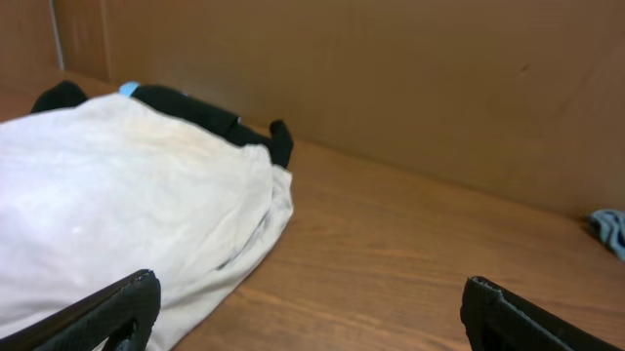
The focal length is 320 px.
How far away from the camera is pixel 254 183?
0.384m

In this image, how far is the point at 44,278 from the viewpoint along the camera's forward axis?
8.60 inches

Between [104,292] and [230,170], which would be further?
[230,170]

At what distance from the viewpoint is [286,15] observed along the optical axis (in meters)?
0.511

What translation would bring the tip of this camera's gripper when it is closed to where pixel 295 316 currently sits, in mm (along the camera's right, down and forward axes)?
(-16, 92, 189)

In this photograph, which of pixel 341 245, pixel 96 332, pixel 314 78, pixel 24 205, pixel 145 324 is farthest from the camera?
pixel 314 78

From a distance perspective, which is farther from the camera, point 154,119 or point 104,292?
point 154,119

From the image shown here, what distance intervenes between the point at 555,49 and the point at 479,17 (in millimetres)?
132

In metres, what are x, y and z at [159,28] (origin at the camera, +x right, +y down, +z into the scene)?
(-0.271, -0.260, 0.552)

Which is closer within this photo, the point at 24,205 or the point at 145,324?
the point at 145,324

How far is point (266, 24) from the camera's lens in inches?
20.65

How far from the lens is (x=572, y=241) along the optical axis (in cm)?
56.5

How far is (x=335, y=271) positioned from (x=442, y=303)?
0.124 metres

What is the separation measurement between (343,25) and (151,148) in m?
0.344

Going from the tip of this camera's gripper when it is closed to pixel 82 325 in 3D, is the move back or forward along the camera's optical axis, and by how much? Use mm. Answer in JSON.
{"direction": "back", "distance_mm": 31}

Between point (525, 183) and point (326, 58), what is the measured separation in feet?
1.518

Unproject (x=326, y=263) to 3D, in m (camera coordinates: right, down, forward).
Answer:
(0.014, 0.097, 0.352)

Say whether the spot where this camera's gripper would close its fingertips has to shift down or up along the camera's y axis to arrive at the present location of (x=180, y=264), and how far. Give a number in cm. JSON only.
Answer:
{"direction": "down", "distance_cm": 4.0}

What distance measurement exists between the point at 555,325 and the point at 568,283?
1.664ft

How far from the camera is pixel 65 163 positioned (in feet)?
0.999

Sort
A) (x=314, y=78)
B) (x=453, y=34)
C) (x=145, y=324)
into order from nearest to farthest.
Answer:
(x=145, y=324) < (x=453, y=34) < (x=314, y=78)

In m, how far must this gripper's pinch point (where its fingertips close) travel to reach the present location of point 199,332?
0.197

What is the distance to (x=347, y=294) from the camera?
32.2 centimetres

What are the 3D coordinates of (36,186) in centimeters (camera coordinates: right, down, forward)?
(-23.7, 0.9, 26.8)

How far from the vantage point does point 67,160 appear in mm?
310

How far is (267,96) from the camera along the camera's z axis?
23.36 inches

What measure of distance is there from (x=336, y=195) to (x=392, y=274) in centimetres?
15.4
